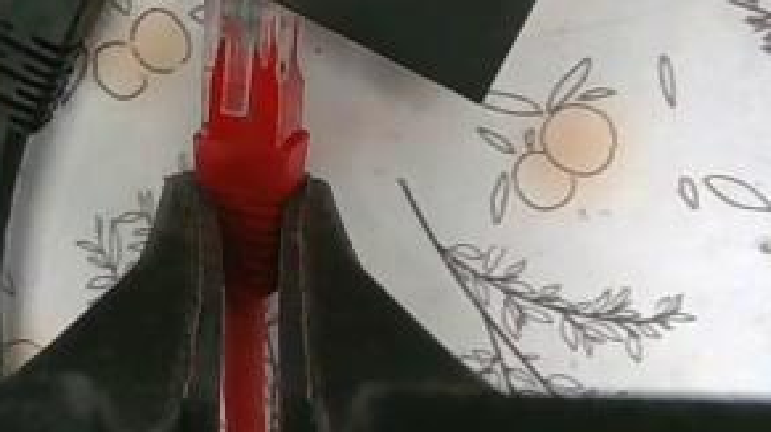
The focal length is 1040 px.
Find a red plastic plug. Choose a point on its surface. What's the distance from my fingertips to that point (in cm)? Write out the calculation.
Where the fingertips would meet: pixel (258, 204), depth ≈ 14.9 cm
Red plastic plug: pixel (253, 144), depth ≈ 13.2 cm
Ahead = object depth - fingertip depth = 13.2 - 14.9 = -1.7 cm
Right of the fingertips ≈ -0.1 cm
Down from the fingertips ≈ -1.0 cm
Distance = sqrt(ahead^2 + right^2 + down^2) = sqrt((-1.7)^2 + (-0.1)^2 + (-1.0)^2) = 2.0 cm
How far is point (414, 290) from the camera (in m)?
0.152
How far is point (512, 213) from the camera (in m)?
0.147
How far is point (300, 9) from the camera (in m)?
0.122
